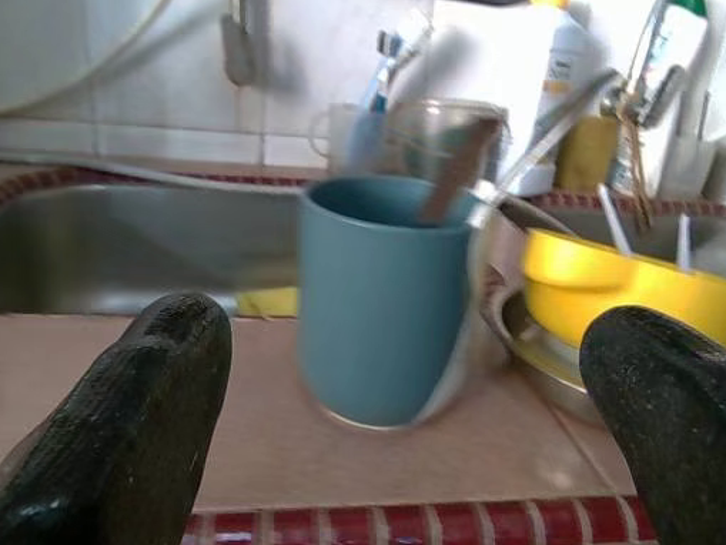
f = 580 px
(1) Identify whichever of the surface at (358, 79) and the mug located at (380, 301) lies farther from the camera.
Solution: The surface at (358, 79) is the farther one.
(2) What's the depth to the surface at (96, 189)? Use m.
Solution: I'd estimate 0.596 metres.
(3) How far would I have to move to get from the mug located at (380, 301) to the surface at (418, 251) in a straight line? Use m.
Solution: My estimate is 0.024 metres.
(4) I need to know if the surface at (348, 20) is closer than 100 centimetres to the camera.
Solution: Yep.
